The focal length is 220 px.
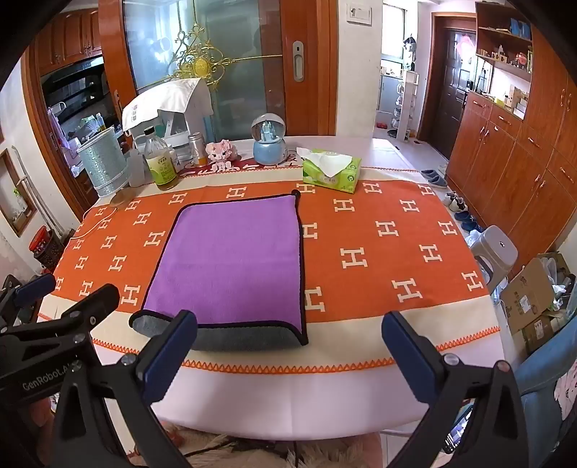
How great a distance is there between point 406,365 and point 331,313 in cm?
24.9

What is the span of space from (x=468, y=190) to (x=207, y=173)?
2115mm

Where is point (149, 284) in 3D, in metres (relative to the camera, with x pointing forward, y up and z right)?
(0.365, -0.073, -0.274)

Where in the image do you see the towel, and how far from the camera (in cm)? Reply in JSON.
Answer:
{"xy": [231, 259], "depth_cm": 39.7}

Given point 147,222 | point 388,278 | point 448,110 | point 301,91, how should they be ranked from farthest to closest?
point 448,110 → point 301,91 → point 147,222 → point 388,278

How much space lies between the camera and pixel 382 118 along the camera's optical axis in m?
2.702

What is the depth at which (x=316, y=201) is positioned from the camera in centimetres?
50.1

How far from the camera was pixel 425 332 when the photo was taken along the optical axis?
0.941 ft

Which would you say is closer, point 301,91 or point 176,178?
point 176,178

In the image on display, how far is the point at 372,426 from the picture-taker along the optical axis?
20.8 cm

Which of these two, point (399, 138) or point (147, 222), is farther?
point (399, 138)

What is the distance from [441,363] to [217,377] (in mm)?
296

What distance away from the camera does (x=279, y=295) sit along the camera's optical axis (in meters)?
0.347

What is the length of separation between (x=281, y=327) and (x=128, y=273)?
356 millimetres

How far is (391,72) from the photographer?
2.286m

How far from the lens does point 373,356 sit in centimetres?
27.6

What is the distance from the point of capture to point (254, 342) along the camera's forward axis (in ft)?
0.932

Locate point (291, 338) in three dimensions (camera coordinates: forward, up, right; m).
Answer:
(0.283, -0.123, 0.002)
